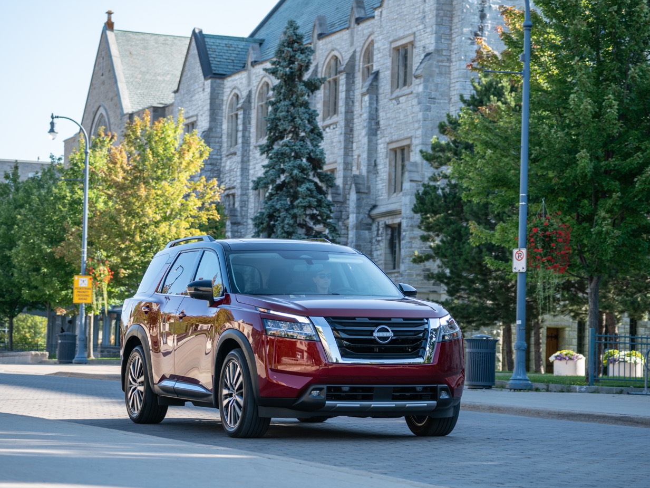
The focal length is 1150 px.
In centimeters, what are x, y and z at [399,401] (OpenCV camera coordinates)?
(66, 140, 1021)

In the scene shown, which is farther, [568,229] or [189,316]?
[568,229]

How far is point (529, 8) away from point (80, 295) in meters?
20.5

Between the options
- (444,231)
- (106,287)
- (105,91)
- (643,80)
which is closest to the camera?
(643,80)

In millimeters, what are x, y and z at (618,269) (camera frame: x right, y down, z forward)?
(6845, 603, 26815)

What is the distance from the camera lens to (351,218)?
146 ft

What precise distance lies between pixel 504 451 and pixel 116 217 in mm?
33516

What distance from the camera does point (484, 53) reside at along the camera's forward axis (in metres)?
27.4

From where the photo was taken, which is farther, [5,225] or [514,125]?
[5,225]

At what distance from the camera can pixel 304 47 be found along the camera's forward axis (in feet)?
138

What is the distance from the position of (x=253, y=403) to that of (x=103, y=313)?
5053cm

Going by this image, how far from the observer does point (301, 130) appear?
42.4m

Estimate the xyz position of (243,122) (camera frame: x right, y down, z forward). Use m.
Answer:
(-3.96, -5.91, 55.85)

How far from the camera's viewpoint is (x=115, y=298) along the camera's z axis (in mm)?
48519

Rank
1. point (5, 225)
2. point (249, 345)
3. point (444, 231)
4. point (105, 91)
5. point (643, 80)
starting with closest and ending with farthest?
point (249, 345) → point (643, 80) → point (444, 231) → point (5, 225) → point (105, 91)

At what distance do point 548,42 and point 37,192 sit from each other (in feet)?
117

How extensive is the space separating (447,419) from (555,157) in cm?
1299

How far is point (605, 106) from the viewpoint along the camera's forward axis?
22.0 metres

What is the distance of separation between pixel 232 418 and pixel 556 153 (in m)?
14.0

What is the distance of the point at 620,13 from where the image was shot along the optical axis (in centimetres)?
2310

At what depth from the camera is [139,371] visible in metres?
12.6

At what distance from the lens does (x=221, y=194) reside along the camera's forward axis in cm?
5777
